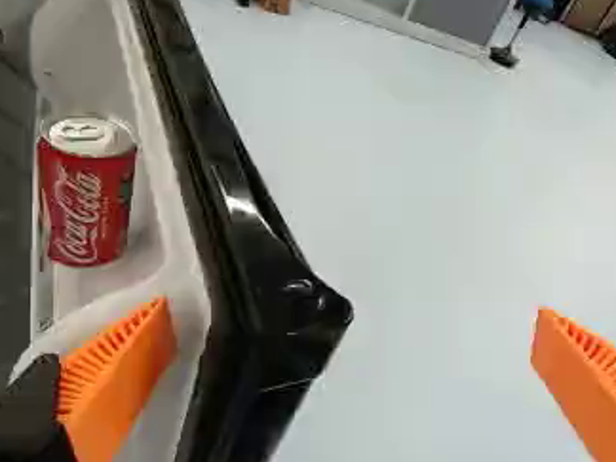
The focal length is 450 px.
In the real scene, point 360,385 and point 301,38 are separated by 7.9 feet, point to point.
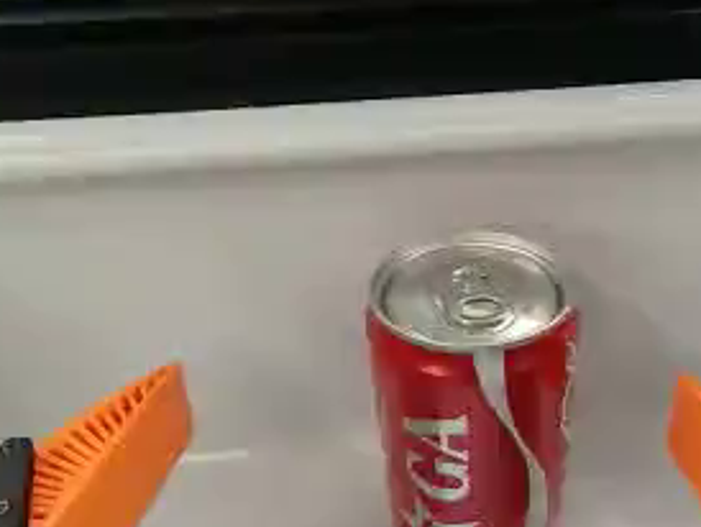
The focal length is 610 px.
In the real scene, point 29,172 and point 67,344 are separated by 0.2 feet, point to point.
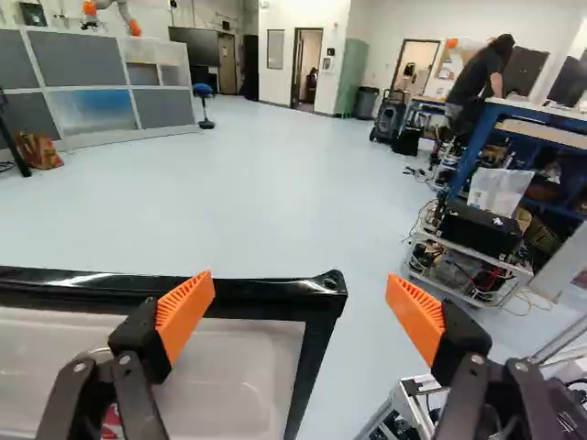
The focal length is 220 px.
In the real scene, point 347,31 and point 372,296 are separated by 22.9 feet, point to point.
